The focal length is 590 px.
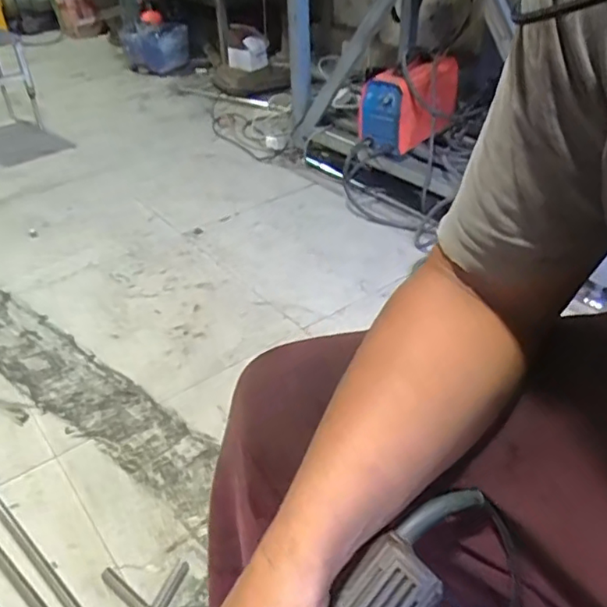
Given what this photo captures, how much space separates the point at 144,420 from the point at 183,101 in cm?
169.2

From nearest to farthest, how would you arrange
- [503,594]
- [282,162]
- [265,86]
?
[503,594] → [282,162] → [265,86]

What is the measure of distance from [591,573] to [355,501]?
0.514ft

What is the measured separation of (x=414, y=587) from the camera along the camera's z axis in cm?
34.9

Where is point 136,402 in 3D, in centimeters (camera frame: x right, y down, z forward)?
(-34.6, 20.7, 122.5)

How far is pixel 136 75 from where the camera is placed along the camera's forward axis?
238.7 centimetres

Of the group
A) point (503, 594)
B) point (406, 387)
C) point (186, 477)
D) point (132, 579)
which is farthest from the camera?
point (186, 477)

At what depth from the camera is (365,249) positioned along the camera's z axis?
64.12 inches

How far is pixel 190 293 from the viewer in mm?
1498

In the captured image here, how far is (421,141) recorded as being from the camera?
1.638m

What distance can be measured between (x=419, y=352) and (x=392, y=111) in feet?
4.241

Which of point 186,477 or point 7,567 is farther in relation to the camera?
point 186,477

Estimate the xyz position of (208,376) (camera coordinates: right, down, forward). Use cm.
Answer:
(-20.4, 15.7, 127.0)

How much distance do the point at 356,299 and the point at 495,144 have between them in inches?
42.72

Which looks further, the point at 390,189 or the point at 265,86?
the point at 265,86

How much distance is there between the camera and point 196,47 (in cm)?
260.6

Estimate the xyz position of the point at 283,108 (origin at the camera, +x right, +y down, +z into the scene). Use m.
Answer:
(-0.068, -0.665, 2.015)

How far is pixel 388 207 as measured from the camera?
172.8 centimetres

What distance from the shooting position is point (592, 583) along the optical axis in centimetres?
36.3

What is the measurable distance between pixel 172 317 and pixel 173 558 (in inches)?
24.52

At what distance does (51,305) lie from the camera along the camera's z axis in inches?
58.01

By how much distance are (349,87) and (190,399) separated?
1245mm

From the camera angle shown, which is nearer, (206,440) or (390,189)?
(206,440)
